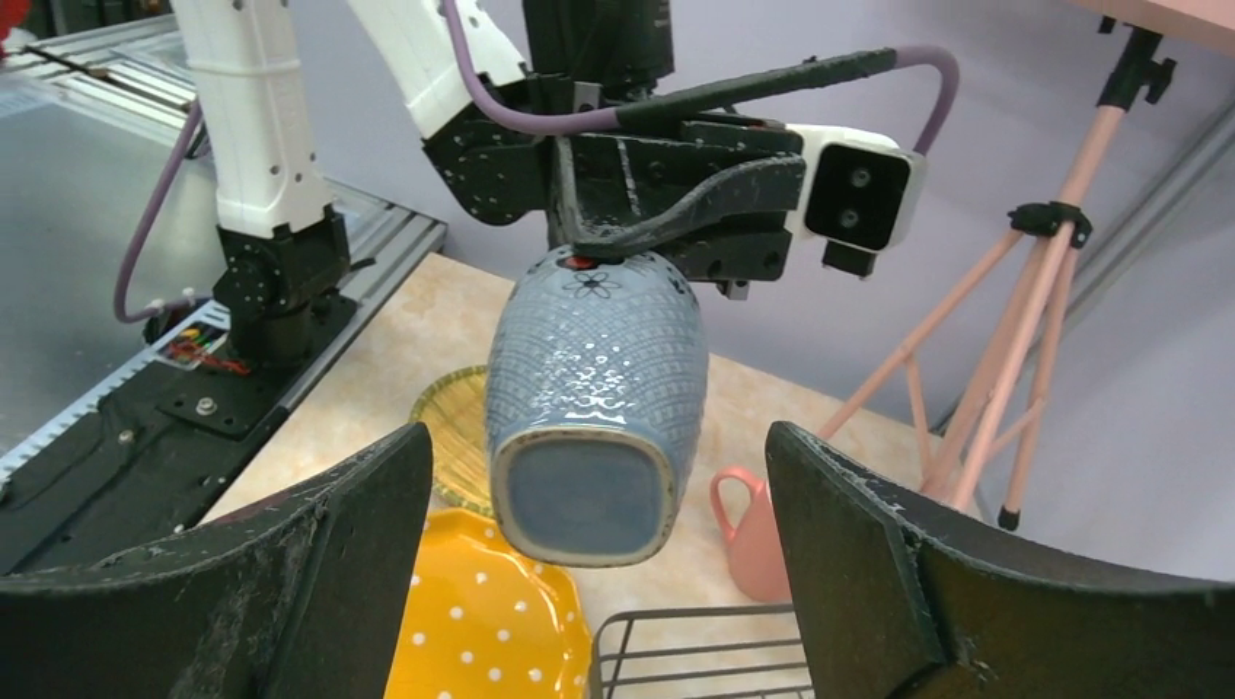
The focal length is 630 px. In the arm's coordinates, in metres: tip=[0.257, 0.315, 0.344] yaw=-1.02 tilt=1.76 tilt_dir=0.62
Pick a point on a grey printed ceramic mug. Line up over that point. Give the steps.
Grey printed ceramic mug: at (597, 356)
Spot straight below the gripper: (601, 440)
Offset right in the picture: about -0.007 m
Offset up in the picture: about 0.011 m
Picture right, in the arm's axes = (cos(yaw), sin(yaw)) = (cos(-1.02), sin(-1.02)) = (0.523, -0.852)
Picture up, in the arm's axes = (-sin(yaw), cos(yaw)) = (0.852, 0.523)
Move = offset right * picture right + offset up * picture up = -0.007 * (0.523, -0.852) + 0.011 * (0.852, 0.523) = (0.006, 0.012) m
Goal = tip + move = (0.257, 0.315) + (0.006, 0.012) = (0.263, 0.327) m
Distance to move = sqrt(0.006^2 + 0.012^2) = 0.013 m
Lined up before moving (within 0.02 m)? 0.013 < 0.02, so yes
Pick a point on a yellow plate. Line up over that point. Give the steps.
Yellow plate: at (447, 408)
Spot straight below the gripper: (601, 440)
Offset right in the picture: about -0.042 m
Offset up in the picture: about 0.305 m
Picture right, in the arm's axes = (cos(yaw), sin(yaw)) = (cos(-1.02), sin(-1.02)) = (0.523, -0.852)
Picture up, in the arm's axes = (-sin(yaw), cos(yaw)) = (0.852, 0.523)
Move = offset right * picture right + offset up * picture up = -0.042 * (0.523, -0.852) + 0.305 * (0.852, 0.523) = (0.238, 0.195) m
Goal = tip + move = (0.257, 0.315) + (0.238, 0.195) = (0.495, 0.510) m
Distance to move = sqrt(0.238^2 + 0.195^2) = 0.308 m
Lined up before moving (within 0.02 m)? 0.308 >= 0.02, so no
